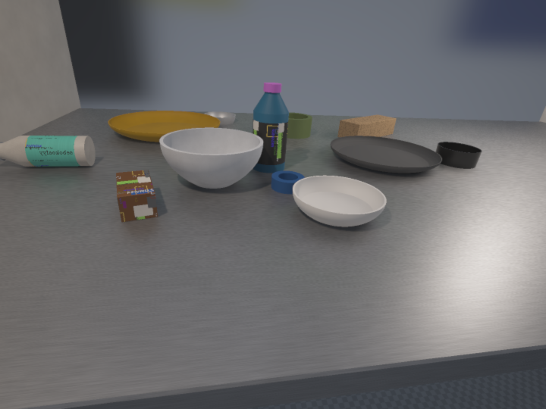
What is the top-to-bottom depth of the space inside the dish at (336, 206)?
Around 2.2cm.
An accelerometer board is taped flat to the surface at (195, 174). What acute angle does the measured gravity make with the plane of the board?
Around 32 degrees.
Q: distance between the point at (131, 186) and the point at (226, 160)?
Around 12.5cm.
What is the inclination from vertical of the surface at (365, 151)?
Around 90 degrees.
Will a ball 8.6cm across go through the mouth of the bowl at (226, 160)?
Yes.
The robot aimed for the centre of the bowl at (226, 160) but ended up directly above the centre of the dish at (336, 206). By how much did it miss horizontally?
Around 20.7cm.
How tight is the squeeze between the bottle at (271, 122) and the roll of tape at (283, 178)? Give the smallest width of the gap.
Around 4.0cm.
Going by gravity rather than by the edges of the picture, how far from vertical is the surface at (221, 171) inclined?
Around 25 degrees.
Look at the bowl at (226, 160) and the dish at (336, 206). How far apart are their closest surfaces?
Around 7.1cm.
